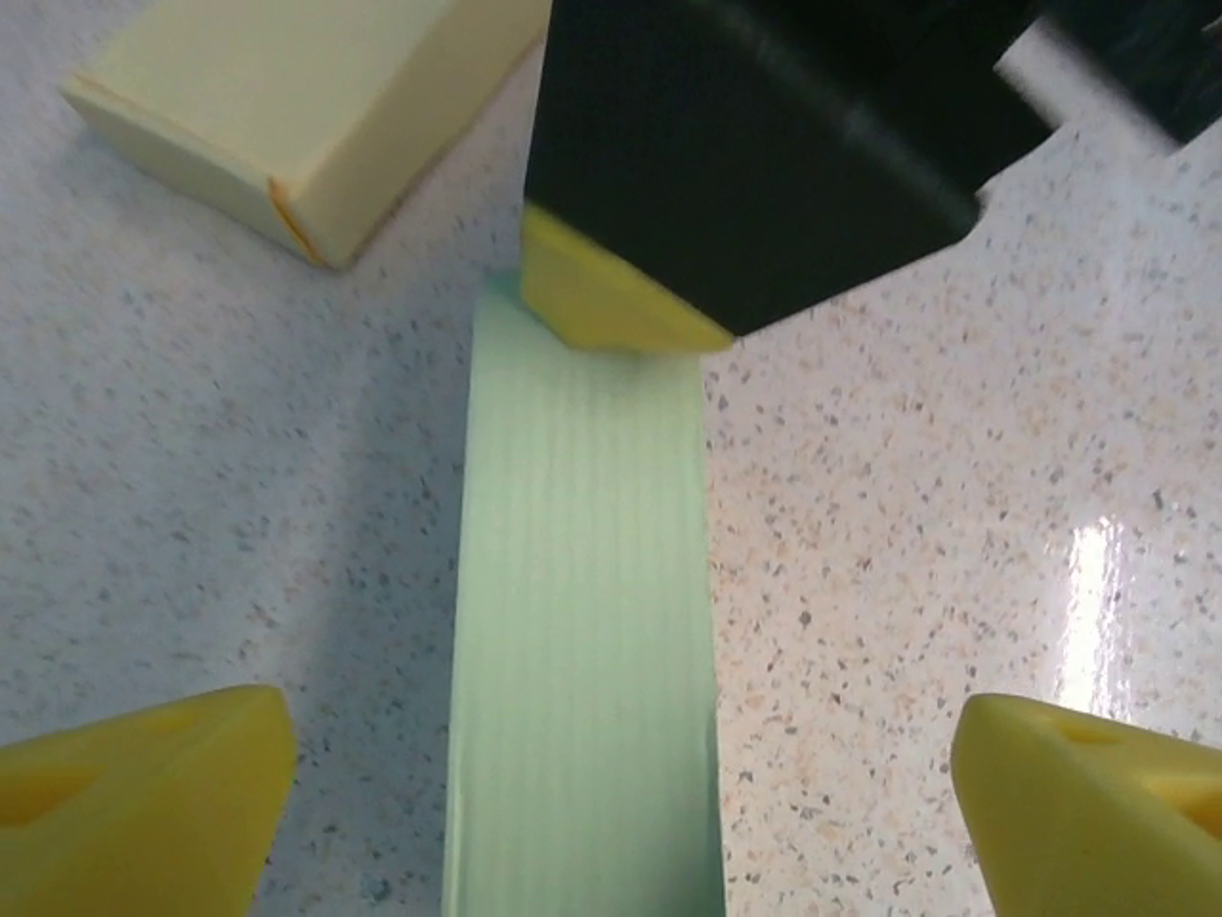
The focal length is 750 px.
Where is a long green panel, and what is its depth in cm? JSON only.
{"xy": [583, 631], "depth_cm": 11.3}
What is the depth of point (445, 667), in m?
0.21
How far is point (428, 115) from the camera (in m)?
0.27
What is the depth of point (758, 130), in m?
0.08
